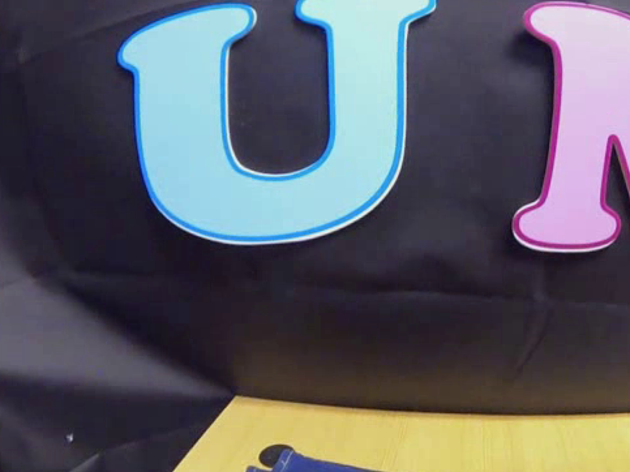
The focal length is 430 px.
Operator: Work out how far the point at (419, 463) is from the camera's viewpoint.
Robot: ~0.479 m
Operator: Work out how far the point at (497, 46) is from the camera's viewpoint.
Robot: ~0.335 m
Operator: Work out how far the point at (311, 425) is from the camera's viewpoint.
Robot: ~0.599 m
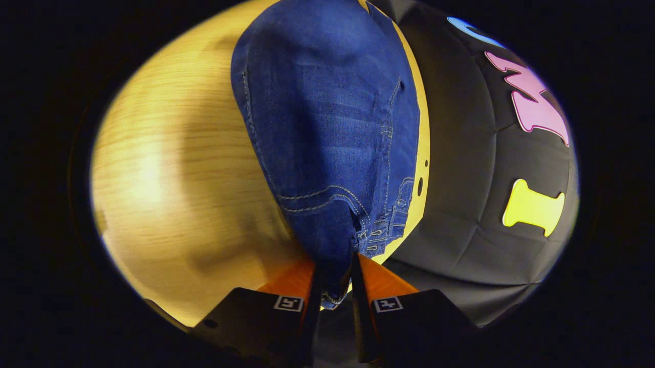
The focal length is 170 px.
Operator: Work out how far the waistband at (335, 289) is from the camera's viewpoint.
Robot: ~0.111 m
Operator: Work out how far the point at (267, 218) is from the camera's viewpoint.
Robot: ~0.105 m
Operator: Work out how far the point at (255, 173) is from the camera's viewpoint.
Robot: ~0.095 m
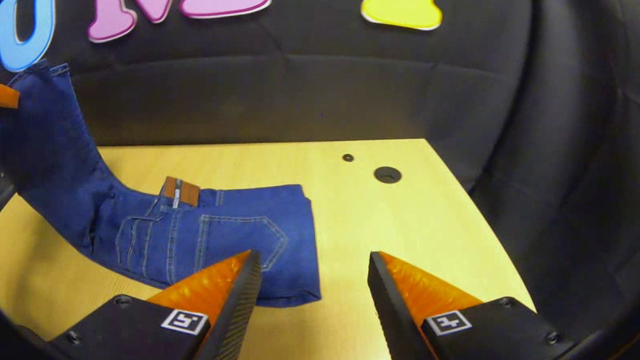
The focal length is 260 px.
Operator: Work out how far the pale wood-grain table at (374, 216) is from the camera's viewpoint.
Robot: ~0.417 m
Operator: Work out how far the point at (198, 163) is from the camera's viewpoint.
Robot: ~0.525 m
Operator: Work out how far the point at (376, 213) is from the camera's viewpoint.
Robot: ~0.420 m
